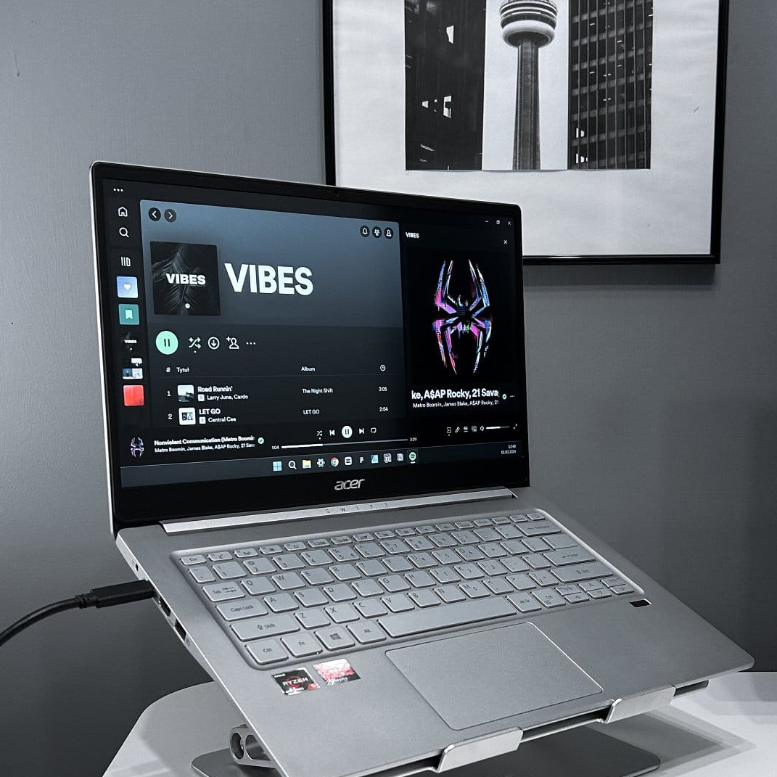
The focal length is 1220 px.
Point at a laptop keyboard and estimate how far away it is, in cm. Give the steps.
Pixel: (395, 582)
Edge pixels: (204, 600), (630, 582)
Size in the image = √((630 − 204)² + (600 − 582)²) = 426 px
Real size ≈ 23.1 cm
Distance = focal length × real size / size in the image = 1220 × 23.1 / 426 = 66.2 cm
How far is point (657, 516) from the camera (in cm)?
97.1
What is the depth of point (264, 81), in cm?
90.7
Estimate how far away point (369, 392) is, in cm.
75.2
